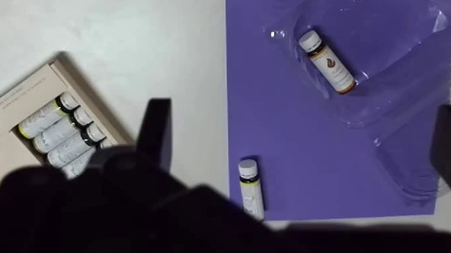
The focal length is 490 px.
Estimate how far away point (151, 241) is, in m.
0.099
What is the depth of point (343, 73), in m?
0.539
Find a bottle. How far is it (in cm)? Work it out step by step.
Position in the image: (321, 54)
Edge pixels: (304, 34), (350, 90)
Span in pixels = sqrt((350 - 304)**2 + (90 - 34)**2) = 72 px
Real span ~ 8.4 cm
Distance = focal length * real span / span in pixels = 490 * 8.4 / 72 = 57.2 cm
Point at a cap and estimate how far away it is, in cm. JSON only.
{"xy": [247, 166], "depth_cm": 57.8}
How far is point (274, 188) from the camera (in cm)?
60.9
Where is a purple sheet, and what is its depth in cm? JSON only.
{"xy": [325, 180], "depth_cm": 60.6}
